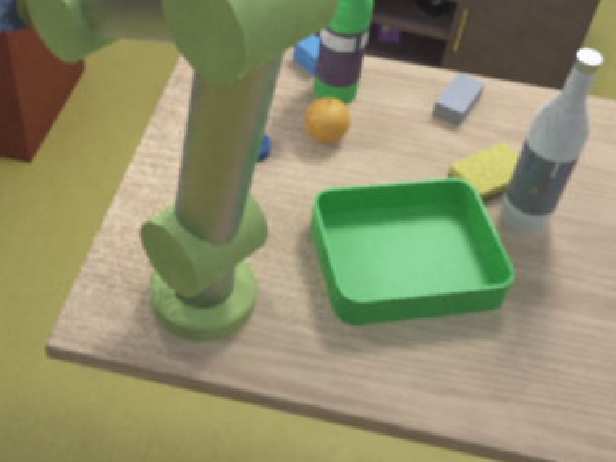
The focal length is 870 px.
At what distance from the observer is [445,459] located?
2.048 m

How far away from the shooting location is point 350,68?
1.399 metres

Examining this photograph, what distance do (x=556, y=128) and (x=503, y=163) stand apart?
207 millimetres

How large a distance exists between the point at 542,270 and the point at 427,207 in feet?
0.613

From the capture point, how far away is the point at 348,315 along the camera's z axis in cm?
115.6

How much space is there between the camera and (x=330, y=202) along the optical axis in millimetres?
1275

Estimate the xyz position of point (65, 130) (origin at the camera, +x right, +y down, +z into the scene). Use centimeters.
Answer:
(-75.0, -31.1, 262.4)

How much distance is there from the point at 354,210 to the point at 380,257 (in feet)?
0.305

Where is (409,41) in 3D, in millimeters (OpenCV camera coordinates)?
(335, -623, 2831)

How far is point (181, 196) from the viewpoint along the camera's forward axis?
38.18 inches

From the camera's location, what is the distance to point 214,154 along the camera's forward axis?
0.880m

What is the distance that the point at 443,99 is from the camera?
4.748 feet

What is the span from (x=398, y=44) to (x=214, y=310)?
188.5 centimetres

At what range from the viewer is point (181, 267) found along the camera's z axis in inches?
40.31

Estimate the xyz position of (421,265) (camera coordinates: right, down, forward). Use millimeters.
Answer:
(160, 49, 1244)

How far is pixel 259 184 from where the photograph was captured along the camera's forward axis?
51.95 inches

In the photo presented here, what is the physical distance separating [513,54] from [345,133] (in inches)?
54.76
